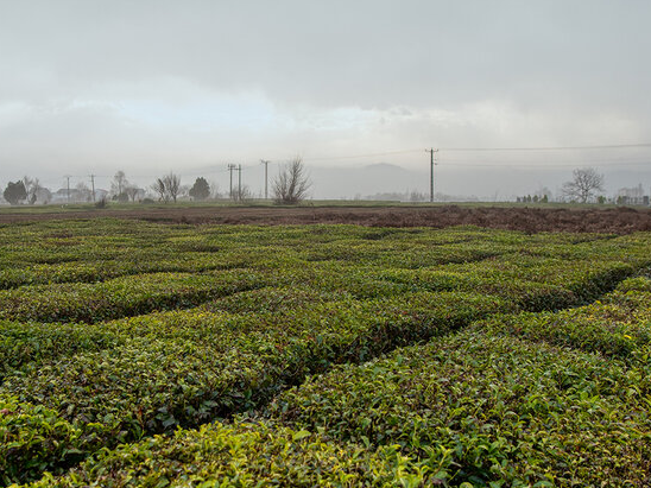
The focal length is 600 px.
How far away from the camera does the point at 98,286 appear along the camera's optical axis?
13.2 meters

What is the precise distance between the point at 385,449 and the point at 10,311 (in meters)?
8.40

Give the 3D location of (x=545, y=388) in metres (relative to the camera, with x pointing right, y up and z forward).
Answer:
(2.43, -1.63, 6.84)

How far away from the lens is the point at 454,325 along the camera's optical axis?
10856 millimetres

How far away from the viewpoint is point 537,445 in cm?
543

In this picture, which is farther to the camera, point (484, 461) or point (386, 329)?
point (386, 329)

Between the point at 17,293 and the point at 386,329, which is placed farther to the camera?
the point at 17,293

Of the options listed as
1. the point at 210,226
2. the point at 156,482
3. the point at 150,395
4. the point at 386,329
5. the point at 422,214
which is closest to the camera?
the point at 156,482

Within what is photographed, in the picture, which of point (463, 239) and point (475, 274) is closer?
point (475, 274)

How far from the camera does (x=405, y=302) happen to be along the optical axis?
11695 millimetres

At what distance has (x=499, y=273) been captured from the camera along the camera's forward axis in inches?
618

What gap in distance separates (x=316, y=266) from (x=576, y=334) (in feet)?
28.3

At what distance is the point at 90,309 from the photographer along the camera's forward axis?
11.4 meters

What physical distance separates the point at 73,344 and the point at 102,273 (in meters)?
7.96

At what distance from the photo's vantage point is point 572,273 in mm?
15553

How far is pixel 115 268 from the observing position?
16.4 meters

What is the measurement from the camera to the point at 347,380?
6.95m

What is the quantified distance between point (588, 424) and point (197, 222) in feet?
126

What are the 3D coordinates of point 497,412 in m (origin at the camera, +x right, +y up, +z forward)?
(1.68, -1.69, 6.04)

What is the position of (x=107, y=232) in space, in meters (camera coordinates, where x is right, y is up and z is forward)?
(-11.75, 0.58, 31.48)

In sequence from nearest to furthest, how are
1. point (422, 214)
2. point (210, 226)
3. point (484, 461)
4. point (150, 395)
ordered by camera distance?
point (484, 461)
point (150, 395)
point (210, 226)
point (422, 214)

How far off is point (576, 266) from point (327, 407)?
12.9m

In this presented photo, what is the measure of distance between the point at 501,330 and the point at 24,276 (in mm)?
11707
